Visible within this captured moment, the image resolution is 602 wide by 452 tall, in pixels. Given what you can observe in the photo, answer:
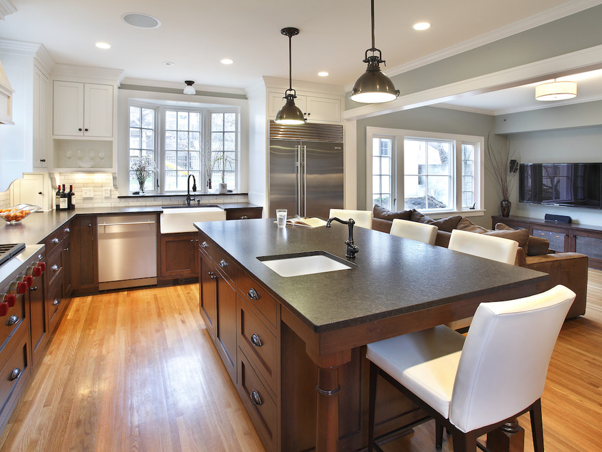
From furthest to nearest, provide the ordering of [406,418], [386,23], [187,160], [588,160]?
[588,160] > [187,160] > [386,23] > [406,418]

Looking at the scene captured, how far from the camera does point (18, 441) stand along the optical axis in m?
1.79

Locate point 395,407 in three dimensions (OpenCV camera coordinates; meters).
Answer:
(0.45, 0.87, 1.79)

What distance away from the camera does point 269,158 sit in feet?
15.9

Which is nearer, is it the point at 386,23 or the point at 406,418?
the point at 406,418

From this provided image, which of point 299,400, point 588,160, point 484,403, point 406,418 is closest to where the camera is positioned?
point 484,403

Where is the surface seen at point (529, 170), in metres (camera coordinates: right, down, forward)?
(4.31, -1.04, 7.14)

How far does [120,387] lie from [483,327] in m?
2.20

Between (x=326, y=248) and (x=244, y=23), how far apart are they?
2153 millimetres

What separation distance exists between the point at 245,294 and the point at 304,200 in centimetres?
329

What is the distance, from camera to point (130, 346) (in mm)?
2894

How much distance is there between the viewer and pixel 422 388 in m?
1.29

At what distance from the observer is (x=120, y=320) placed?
134 inches

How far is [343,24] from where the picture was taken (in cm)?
317

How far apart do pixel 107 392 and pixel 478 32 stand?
13.3 ft

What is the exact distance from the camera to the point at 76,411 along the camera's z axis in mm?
2048

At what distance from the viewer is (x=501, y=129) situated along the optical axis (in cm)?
744

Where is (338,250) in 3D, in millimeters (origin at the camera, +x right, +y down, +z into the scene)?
(214, 145, 2156)

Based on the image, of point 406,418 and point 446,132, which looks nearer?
point 406,418

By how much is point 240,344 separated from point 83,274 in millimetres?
2912

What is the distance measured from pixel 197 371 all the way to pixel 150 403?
1.34 ft

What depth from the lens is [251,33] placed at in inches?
131

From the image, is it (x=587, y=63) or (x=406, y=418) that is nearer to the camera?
(x=406, y=418)
